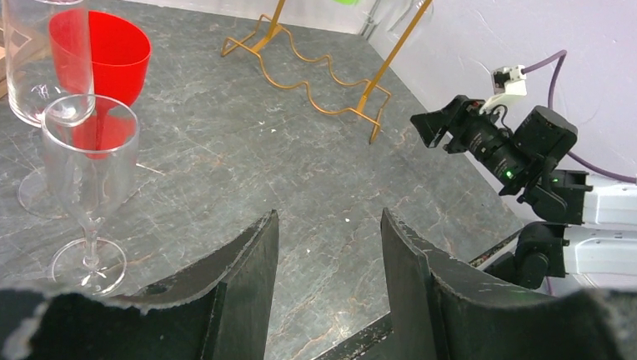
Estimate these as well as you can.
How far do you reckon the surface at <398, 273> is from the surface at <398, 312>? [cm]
1.3
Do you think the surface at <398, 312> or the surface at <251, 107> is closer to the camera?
surface at <398, 312>
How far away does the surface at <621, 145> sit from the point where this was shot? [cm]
68.9
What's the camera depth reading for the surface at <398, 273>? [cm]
10.7
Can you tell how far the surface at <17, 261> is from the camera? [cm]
35.7
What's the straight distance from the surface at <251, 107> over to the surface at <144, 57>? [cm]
27.2
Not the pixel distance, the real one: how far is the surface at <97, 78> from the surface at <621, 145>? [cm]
88.6
